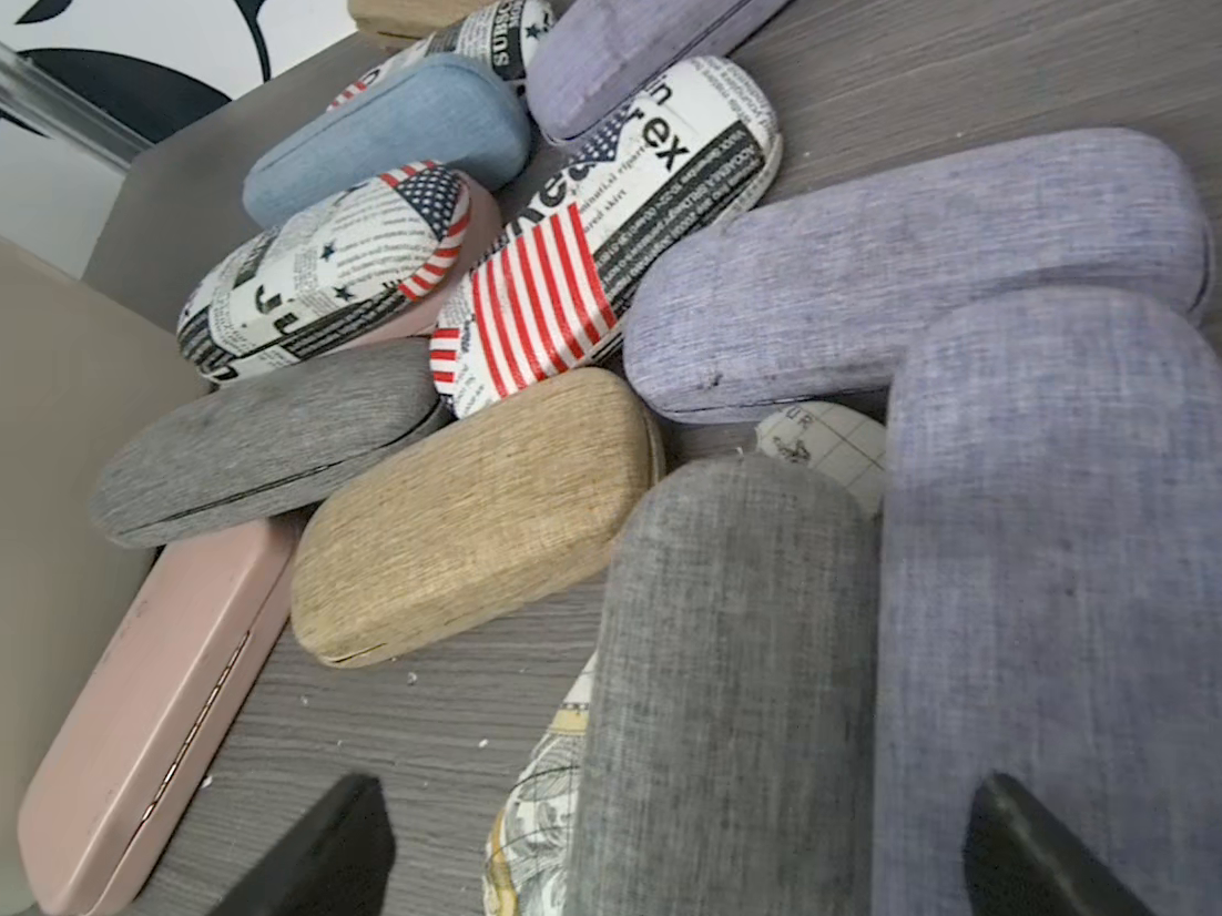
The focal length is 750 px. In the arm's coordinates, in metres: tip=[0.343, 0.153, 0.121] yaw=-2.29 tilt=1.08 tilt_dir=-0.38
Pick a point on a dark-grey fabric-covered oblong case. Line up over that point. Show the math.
Dark-grey fabric-covered oblong case: pixel (724, 724)
Going straight down, the gripper lands at: (842, 819)
Offset right in the picture ≈ -0.017 m
Offset up in the picture ≈ 0.013 m
Picture right, in the arm's axes = (cos(yaw), sin(yaw)) = (cos(-2.29), sin(-2.29)) = (-0.659, -0.752)
Picture up, in the arm's axes = (-sin(yaw), cos(yaw)) = (0.752, -0.659)
Move = offset right * picture right + offset up * picture up = -0.017 * (-0.659, -0.752) + 0.013 * (0.752, -0.659) = (0.021, 0.004) m
New position = tip + move = (0.343, 0.153) + (0.021, 0.004) = (0.364, 0.157) m
Distance to move = sqrt(0.021^2 + 0.004^2) = 0.021 m
Lined up before the move (within 0.02 m)? 0.021 >= 0.02, so no
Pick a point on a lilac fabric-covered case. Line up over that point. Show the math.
Lilac fabric-covered case: pixel (1102, 632)
Going straight down, the gripper lands at: (842, 819)
Offset right in the picture ≈ 0.048 m
Offset up in the picture ≈ 0.022 m
Picture right, in the arm's axes = (cos(yaw), sin(yaw)) = (cos(-2.29), sin(-2.29)) = (-0.659, -0.752)
Picture up, in the arm's axes = (-sin(yaw), cos(yaw)) = (0.752, -0.659)
Move = offset right * picture right + offset up * picture up = 0.048 * (-0.659, -0.752) + 0.022 * (0.752, -0.659) = (-0.015, -0.051) m
New position = tip + move = (0.343, 0.153) + (-0.015, -0.051) = (0.328, 0.102) m
Distance to move = sqrt((-0.015)^2 + (-0.051)^2) = 0.053 m
Lined up before the move (within 0.02 m)? 0.053 >= 0.02, so no
